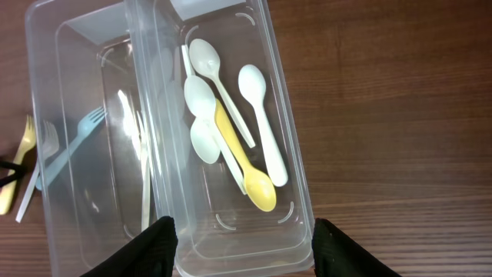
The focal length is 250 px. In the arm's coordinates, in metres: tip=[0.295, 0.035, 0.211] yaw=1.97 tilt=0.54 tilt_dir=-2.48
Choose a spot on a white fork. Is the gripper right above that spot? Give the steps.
White fork: at (50, 147)
Going straight down, the gripper lands at: (270, 182)
Gap right in the image ≈ -0.334 m
Gap up in the image ≈ 0.043 m
Image right, in the arm's axes = (cos(yaw), sin(yaw)) = (cos(1.97), sin(1.97)) = (-0.389, 0.921)
Image up, in the arm's axes = (-sin(yaw), cos(yaw)) = (-0.921, -0.389)
Move = gap right × image right + gap up × image up = -0.334 × (-0.389, 0.921) + 0.043 × (-0.921, -0.389) = (0.090, -0.324) m
Goal = tip + move = (0.295, 0.035) + (0.090, -0.324) = (0.385, -0.289) m
Length of the move = √(0.090² + (-0.324)²) = 0.336 m
Lined up (within 0.02 m)? 0.336 ≥ 0.02, so no
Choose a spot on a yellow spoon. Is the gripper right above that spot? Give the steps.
Yellow spoon: at (258, 185)
Going straight down, the gripper lands at: (270, 182)
Gap right in the image ≈ -0.014 m
Gap up in the image ≈ -0.005 m
Image right, in the arm's axes = (cos(yaw), sin(yaw)) = (cos(1.97), sin(1.97)) = (-0.389, 0.921)
Image up, in the arm's axes = (-sin(yaw), cos(yaw)) = (-0.921, -0.389)
Move = gap right × image right + gap up × image up = -0.014 × (-0.389, 0.921) + (-0.005) × (-0.921, -0.389) = (0.010, -0.011) m
Goal = tip + move = (0.295, 0.035) + (0.010, -0.011) = (0.305, 0.024) m
Length of the move = √(0.010² + (-0.011)²) = 0.015 m
Lined up (within 0.02 m)? 0.015 < 0.02, so yes
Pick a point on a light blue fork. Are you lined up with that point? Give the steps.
Light blue fork: at (89, 122)
Going straight down, the gripper lands at: (270, 182)
Gap right in the image ≈ -0.267 m
Gap up in the image ≈ 0.079 m
Image right, in the arm's axes = (cos(yaw), sin(yaw)) = (cos(1.97), sin(1.97)) = (-0.389, 0.921)
Image up, in the arm's axes = (-sin(yaw), cos(yaw)) = (-0.921, -0.389)
Move = gap right × image right + gap up × image up = -0.267 × (-0.389, 0.921) + 0.079 × (-0.921, -0.389) = (0.031, -0.277) m
Goal = tip + move = (0.295, 0.035) + (0.031, -0.277) = (0.326, -0.242) m
Length of the move = √(0.031² + (-0.277)²) = 0.279 m
Lined up (within 0.02 m)? 0.279 ≥ 0.02, so no
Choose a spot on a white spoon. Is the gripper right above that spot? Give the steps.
White spoon: at (251, 80)
Going straight down, the gripper lands at: (270, 182)
Gap right in the image ≈ -0.023 m
Gap up in the image ≈ 0.124 m
Image right, in the arm's axes = (cos(yaw), sin(yaw)) = (cos(1.97), sin(1.97)) = (-0.389, 0.921)
Image up, in the arm's axes = (-sin(yaw), cos(yaw)) = (-0.921, -0.389)
Move = gap right × image right + gap up × image up = -0.023 × (-0.389, 0.921) + 0.124 × (-0.921, -0.389) = (-0.105, -0.069) m
Goal = tip + move = (0.295, 0.035) + (-0.105, -0.069) = (0.190, -0.034) m
Length of the move = √((-0.105)² + (-0.069)²) = 0.126 m
Lined up (within 0.02 m)? 0.126 ≥ 0.02, so no
